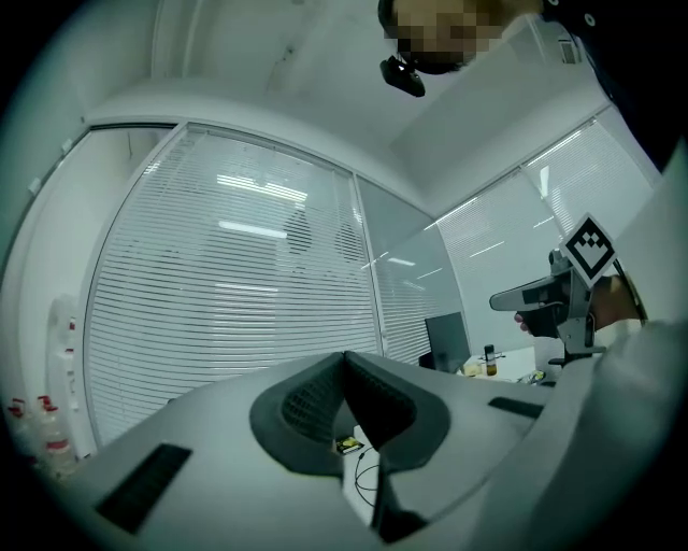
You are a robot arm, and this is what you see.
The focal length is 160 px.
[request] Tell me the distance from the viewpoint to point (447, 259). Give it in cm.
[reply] 171.3 centimetres
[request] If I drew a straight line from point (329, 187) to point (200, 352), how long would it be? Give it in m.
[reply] 1.139 metres
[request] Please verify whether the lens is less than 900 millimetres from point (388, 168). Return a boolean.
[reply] false
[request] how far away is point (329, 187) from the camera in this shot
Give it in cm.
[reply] 104.9 centimetres
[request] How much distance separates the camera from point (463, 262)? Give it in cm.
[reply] 160.8 centimetres
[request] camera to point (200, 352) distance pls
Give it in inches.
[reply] 16.1 inches
